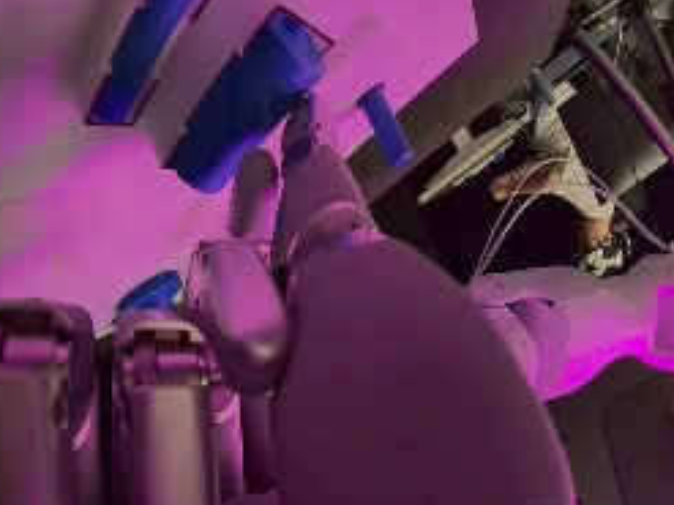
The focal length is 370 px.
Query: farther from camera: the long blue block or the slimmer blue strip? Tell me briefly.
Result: The long blue block.
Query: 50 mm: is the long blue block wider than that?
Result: no
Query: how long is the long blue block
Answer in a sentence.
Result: That's around 62 mm.
